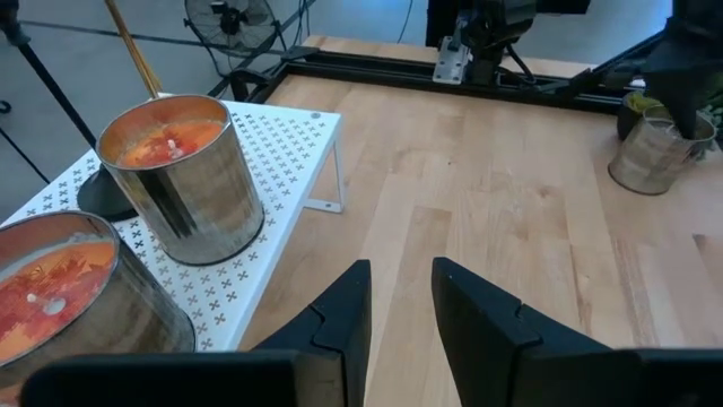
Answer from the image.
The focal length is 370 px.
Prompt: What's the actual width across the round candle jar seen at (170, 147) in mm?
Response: about 72 mm

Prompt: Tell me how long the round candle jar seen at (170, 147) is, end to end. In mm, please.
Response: about 113 mm

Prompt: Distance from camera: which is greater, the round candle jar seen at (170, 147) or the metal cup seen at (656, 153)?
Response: the metal cup

